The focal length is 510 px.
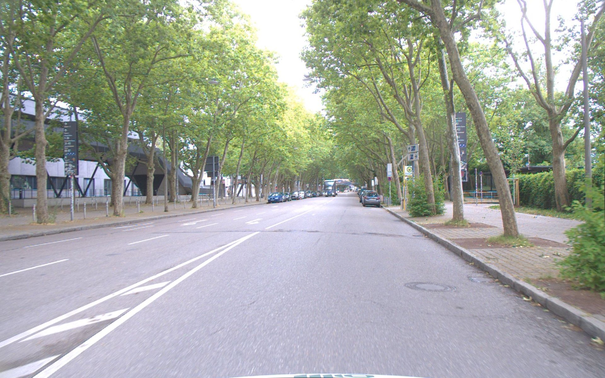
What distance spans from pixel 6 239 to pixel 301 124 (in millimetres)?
58581

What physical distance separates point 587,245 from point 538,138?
6545cm

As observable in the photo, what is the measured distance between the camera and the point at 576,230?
7348mm

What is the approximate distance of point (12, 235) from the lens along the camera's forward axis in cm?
1888

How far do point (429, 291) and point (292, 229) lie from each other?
11506 millimetres

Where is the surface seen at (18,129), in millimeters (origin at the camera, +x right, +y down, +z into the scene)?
(-21164, -3948, 37299)

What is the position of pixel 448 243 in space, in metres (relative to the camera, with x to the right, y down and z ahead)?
(4.14, 1.62, 14.95)

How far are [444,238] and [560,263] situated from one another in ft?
26.9

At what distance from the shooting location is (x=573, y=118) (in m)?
25.3

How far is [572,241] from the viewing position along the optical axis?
774 cm

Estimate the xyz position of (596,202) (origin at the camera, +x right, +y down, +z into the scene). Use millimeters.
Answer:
(4223, 230, 7421)

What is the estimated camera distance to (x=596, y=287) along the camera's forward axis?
748 cm

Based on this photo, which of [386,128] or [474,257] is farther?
[386,128]

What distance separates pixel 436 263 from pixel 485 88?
150 ft

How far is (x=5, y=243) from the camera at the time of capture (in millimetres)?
17141

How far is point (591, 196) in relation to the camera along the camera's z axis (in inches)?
295

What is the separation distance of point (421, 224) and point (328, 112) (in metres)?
30.2

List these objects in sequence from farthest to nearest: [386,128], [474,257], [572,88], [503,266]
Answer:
[386,128] > [572,88] > [474,257] > [503,266]

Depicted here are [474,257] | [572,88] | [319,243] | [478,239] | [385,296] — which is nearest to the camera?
[385,296]

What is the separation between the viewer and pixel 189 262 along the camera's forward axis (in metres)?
10.5

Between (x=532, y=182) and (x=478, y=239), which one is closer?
(x=478, y=239)

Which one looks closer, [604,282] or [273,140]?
[604,282]

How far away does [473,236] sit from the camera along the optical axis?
52.6 ft
